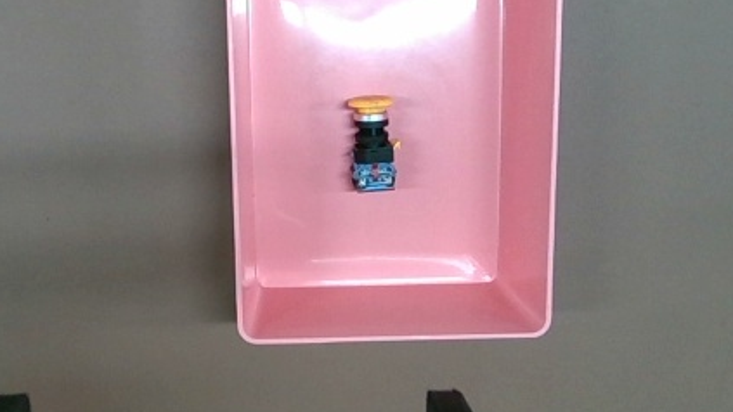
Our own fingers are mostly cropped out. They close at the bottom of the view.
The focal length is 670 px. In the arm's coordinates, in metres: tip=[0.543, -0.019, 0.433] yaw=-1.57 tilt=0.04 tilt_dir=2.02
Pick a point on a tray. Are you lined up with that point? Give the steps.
Tray: at (236, 122)
Where the gripper would land: (276, 159)
Error right in the image ≈ -0.028 m
Error up in the image ≈ 0.040 m
Image right, in the arm's axes = (cos(yaw), sin(yaw)) = (cos(-1.57), sin(-1.57)) = (0.001, -1.000)
Image up, in the arm's axes = (-sin(yaw), cos(yaw)) = (1.000, 0.001)
Move = error right × image right + error up × image up = -0.028 × (0.001, -1.000) + 0.040 × (1.000, 0.001) = (0.040, 0.028) m
Target = tip + move = (0.543, -0.019) + (0.040, 0.028) = (0.583, 0.009) m
Length of the move = √(0.040² + 0.028²) = 0.049 m
Lined up (within 0.02 m)? 0.049 ≥ 0.02, so no
